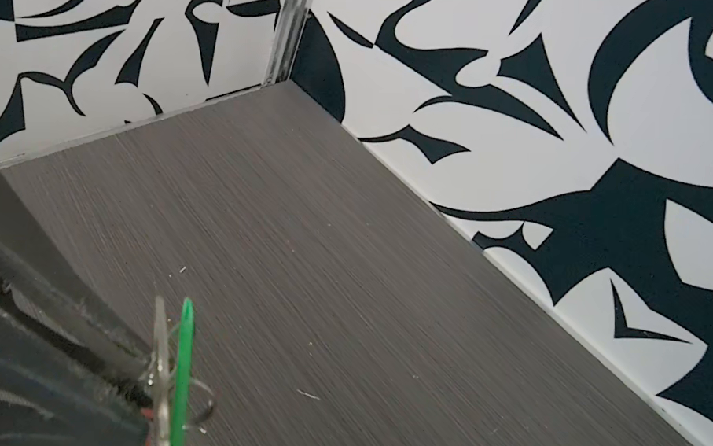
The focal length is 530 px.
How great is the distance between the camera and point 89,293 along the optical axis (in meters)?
0.122

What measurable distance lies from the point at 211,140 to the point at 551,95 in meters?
0.427

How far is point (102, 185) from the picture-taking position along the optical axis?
63.5cm

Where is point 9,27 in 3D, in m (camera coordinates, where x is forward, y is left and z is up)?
(0.554, 0.424, 0.230)

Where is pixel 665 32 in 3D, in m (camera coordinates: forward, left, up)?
(0.636, -0.276, 0.176)

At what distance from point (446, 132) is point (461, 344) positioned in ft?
0.918

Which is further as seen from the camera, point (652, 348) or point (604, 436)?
point (652, 348)

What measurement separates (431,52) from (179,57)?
370 mm

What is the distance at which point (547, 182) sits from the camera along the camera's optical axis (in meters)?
0.757

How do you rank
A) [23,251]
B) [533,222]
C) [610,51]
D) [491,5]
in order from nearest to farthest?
[23,251]
[610,51]
[491,5]
[533,222]

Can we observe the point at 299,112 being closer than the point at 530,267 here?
No

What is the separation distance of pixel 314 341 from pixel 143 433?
0.499 meters

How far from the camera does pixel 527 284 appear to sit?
811 mm

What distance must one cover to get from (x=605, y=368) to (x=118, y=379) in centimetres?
70.2

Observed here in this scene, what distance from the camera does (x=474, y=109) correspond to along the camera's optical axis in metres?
0.782

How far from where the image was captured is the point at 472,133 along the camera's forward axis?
79.4 centimetres

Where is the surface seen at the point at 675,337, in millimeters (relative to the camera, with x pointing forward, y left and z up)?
(724, -313, -109)

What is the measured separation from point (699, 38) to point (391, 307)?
0.374 metres

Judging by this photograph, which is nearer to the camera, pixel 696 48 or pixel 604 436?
pixel 696 48

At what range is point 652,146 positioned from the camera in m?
0.678

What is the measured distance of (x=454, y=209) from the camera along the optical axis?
2.777 feet

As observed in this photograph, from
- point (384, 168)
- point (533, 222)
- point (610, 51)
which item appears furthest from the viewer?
point (384, 168)

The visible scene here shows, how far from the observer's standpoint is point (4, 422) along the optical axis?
117 mm
